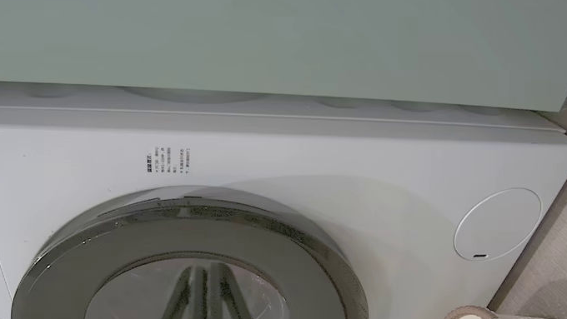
<question>Tell me how far into the scene point (207, 227) sits, measured from the camera. [centimeters]</question>
<answer>around 44.2 centimeters</answer>
<question>Work out how far point (260, 60) is from the camera's viewpoint. [centimeters]</question>
<answer>around 40.5 centimeters</answer>
<question>Based on this photo, what's the distance between point (207, 227) and point (469, 30)? [centimeters]</question>
<answer>around 32.4 centimeters</answer>
<question>At what distance from the camera does point (333, 57) appear? [centimeters]</question>
<answer>around 41.9 centimeters</answer>
<question>How far away does point (96, 201) sit from the point where this was shot? [centimeters]</question>
<answer>around 42.4 centimeters</answer>
